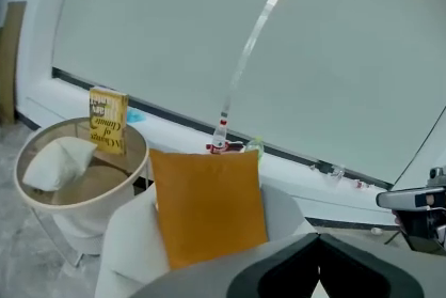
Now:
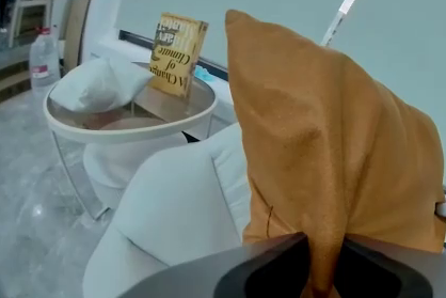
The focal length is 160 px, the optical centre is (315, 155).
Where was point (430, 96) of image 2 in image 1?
[338, 109]
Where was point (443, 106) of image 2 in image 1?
[351, 115]
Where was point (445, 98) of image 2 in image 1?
[352, 109]
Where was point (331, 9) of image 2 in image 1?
[239, 44]
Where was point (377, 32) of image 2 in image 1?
[282, 61]
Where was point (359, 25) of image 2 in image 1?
[265, 56]
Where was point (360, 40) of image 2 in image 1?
[267, 70]
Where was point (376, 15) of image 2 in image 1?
[280, 45]
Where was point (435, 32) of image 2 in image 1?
[338, 52]
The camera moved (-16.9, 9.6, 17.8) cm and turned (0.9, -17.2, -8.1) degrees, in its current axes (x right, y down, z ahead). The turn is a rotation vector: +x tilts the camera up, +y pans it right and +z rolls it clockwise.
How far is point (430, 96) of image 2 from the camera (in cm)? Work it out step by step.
Match in image 1: (338, 109)
Lens distortion: too large to triangulate
Depth by eye ≈ 79.3 cm
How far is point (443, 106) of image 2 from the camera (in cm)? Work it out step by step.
Match in image 1: (351, 115)
Lens distortion: too large to triangulate
Depth by eye ≈ 81.0 cm
